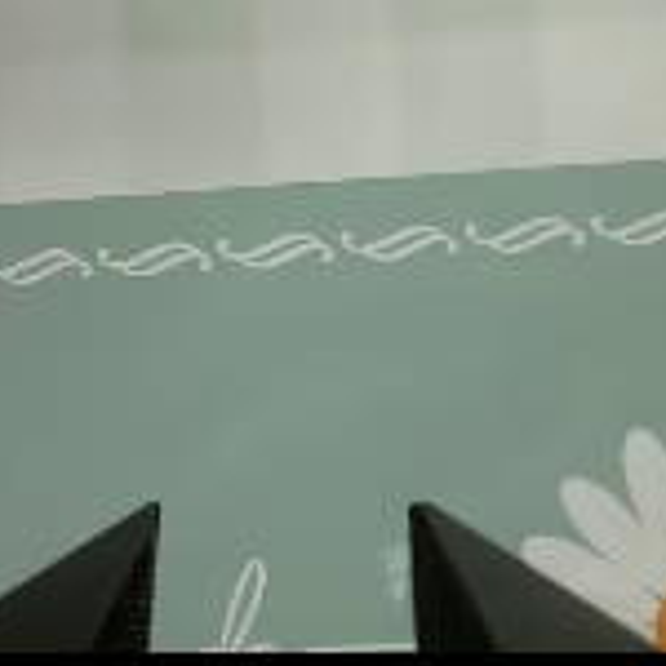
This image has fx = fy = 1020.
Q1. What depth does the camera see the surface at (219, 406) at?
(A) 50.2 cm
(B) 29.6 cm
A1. (B)

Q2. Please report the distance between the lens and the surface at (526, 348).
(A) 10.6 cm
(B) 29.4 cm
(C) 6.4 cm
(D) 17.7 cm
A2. (B)

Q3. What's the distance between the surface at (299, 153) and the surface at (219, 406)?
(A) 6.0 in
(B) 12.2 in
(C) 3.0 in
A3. (C)

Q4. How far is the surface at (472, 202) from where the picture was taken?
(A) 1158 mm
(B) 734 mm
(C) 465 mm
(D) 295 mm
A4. (D)

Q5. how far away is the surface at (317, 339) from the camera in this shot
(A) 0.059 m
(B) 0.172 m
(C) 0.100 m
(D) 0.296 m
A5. (D)

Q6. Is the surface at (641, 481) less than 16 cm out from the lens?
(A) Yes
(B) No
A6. (B)

